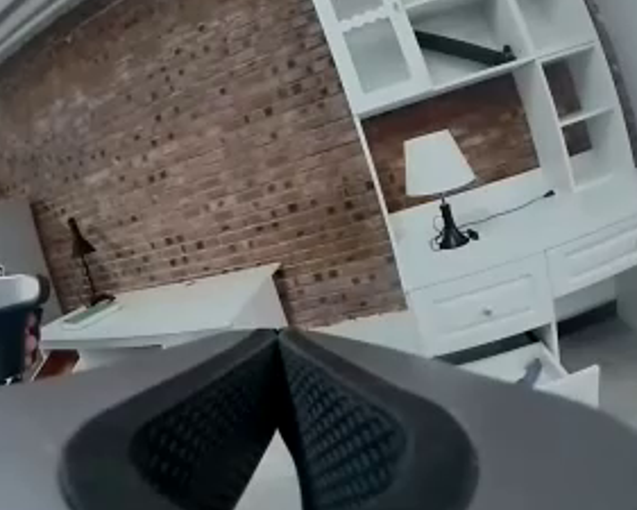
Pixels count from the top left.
The point at 420,225 is at a depth of 1.41 metres.
In camera coordinates, the open drawer seen at 556,372 has a depth of 0.91 metres.
The distance from the camera to the point at 69,12 is 1.39 metres.
In the real scene, the open drawer seen at 556,372 and the point at 69,12 are separated by 2.86 metres, point to point.
The distance between the camera and the point at 538,107 comes out to 1.14 metres.
The distance between the camera and the point at 495,87 comes out to 1.31 metres.
